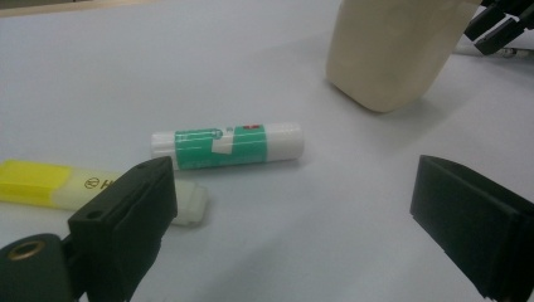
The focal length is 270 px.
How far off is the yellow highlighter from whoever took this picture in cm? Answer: The depth is 15.2 cm.
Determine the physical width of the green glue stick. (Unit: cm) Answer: Just about 2.4 cm.
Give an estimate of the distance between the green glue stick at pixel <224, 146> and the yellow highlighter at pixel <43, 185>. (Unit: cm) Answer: About 10.3 cm, straight-line.
